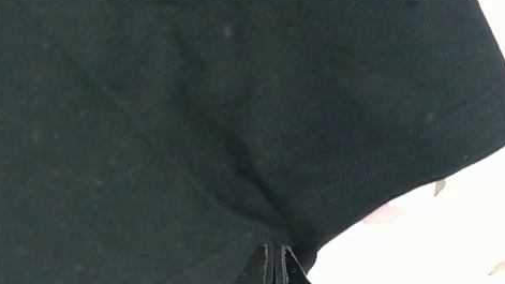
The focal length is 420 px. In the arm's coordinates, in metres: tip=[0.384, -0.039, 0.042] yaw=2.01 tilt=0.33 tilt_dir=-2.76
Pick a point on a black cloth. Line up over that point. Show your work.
Black cloth: pixel (153, 109)
Spot straight below the gripper: (272, 210)
Gap right in the image ≈ -0.043 m
Gap up in the image ≈ 0.043 m
Image right, in the arm's axes = (cos(yaw), sin(yaw)) = (cos(2.01), sin(2.01)) = (-0.425, 0.905)
Image up, in the arm's axes = (-sin(yaw), cos(yaw)) = (-0.905, -0.425)
Move = gap right · image right + gap up · image up = -0.043 · (-0.425, 0.905) + 0.043 · (-0.905, -0.425) = (-0.021, -0.057) m
Target = tip + move = (0.384, -0.039) + (-0.021, -0.057) = (0.363, -0.096) m
Length of the move = √((-0.021)² + (-0.057)²) = 0.061 m
Lined up before moving (within 0.02 m)? 0.061 ≥ 0.02, so no
